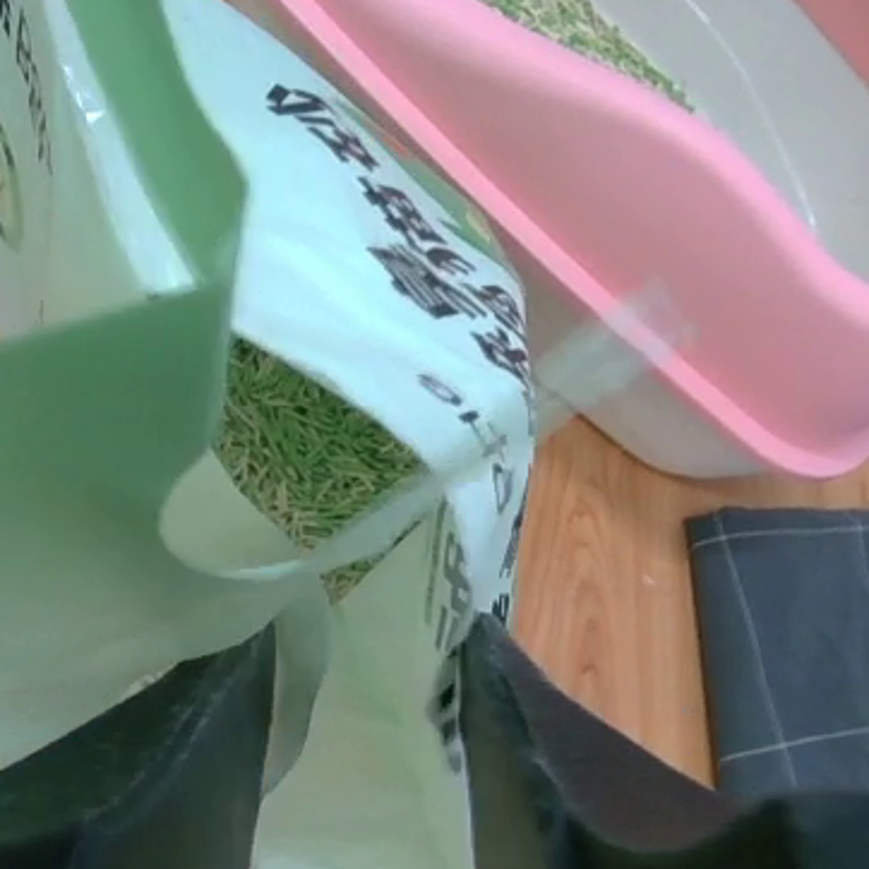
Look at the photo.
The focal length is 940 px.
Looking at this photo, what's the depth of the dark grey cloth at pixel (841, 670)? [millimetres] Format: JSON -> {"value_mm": 438}
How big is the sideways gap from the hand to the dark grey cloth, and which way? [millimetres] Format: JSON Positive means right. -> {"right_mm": 212}
